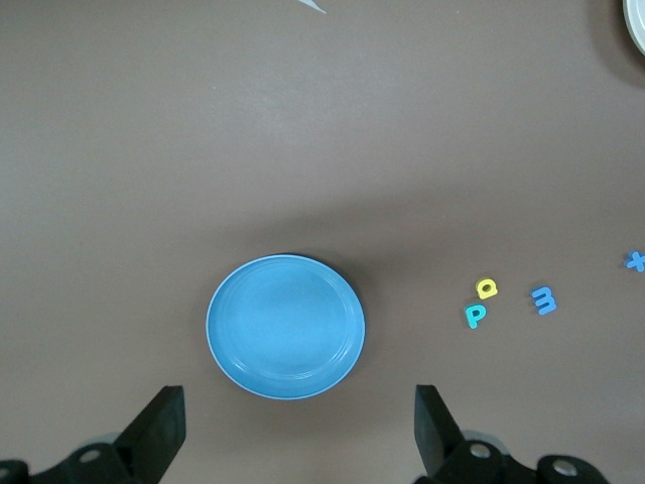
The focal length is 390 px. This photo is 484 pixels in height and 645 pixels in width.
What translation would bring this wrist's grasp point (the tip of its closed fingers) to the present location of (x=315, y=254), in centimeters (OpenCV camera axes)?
(-0.2, -5.2, 32.5)

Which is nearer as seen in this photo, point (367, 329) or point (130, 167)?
point (130, 167)

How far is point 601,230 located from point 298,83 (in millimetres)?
414

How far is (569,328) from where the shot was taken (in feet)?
1.706

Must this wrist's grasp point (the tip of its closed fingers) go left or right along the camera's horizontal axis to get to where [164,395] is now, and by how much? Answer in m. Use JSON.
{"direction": "left", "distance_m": 0.048}

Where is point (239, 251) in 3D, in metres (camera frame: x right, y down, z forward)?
(-0.107, 0.006, 0.487)

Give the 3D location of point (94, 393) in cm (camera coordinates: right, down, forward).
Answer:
(-31.8, 20.2, 53.1)

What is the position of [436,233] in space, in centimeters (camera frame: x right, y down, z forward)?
(13.8, -1.6, 48.5)

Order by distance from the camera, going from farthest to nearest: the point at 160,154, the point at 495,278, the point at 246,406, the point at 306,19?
1. the point at 246,406
2. the point at 495,278
3. the point at 160,154
4. the point at 306,19

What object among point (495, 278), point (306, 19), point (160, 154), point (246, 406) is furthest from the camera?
point (246, 406)

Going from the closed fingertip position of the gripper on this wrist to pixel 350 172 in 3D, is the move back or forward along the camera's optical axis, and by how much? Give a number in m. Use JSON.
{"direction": "forward", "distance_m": 0.301}

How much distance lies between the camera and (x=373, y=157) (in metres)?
0.461

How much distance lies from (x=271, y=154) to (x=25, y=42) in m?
0.290

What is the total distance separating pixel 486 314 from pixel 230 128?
39.8 cm

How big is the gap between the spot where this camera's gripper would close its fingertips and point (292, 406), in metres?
0.413

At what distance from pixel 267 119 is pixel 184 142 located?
100mm

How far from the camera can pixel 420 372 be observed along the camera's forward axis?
0.532 metres

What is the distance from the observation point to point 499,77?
440mm

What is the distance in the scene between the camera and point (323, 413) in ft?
1.791

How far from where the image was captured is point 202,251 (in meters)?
0.486

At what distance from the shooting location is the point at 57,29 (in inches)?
16.59

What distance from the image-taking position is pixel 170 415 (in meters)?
0.137

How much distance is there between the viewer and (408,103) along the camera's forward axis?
1.464ft

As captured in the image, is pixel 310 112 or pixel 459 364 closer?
pixel 310 112

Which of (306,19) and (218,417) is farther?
(218,417)

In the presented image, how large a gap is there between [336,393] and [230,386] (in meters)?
0.146

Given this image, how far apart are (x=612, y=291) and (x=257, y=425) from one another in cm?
51.2
